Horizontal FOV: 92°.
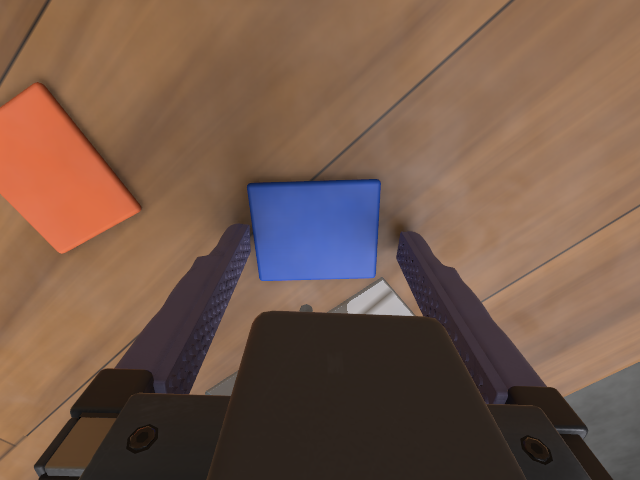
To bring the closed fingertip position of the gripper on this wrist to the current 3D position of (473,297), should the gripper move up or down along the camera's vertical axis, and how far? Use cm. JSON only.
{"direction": "down", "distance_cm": 2.0}

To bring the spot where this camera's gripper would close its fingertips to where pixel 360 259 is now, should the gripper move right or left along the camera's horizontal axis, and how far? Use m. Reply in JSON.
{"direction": "right", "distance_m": 0.021}

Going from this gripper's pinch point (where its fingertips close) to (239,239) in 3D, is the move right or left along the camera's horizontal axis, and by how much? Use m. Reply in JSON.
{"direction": "left", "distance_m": 0.041}

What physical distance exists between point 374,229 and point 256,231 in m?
0.065

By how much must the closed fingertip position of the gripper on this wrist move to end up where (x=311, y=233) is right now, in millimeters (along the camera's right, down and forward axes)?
(-7, -4, 1)

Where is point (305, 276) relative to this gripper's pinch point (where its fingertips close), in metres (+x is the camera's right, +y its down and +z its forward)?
(-0.011, 0.021, 0.013)

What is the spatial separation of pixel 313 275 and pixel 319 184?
0.180 ft

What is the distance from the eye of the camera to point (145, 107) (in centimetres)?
14.7

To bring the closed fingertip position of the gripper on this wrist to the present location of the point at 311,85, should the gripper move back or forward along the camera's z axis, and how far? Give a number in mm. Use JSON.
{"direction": "back", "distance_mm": 26}

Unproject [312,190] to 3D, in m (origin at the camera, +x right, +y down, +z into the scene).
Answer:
(-0.004, -0.026, 0.159)

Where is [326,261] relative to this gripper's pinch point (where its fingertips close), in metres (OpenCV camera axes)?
(0.001, 0.011, 0.009)

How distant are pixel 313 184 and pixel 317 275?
0.179 ft

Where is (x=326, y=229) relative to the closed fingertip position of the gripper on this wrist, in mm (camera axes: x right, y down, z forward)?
(1, -7, 0)

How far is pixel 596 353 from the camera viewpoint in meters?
0.215

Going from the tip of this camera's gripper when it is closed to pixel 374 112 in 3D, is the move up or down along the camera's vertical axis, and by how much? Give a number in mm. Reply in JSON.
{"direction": "up", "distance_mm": 62}

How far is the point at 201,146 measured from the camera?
0.154 metres

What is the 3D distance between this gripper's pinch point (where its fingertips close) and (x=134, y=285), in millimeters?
122

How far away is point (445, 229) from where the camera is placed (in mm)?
174

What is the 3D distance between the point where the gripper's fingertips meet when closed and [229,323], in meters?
0.090

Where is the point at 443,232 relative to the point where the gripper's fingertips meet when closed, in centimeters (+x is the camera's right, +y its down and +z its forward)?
(6.8, -0.5, 0.6)
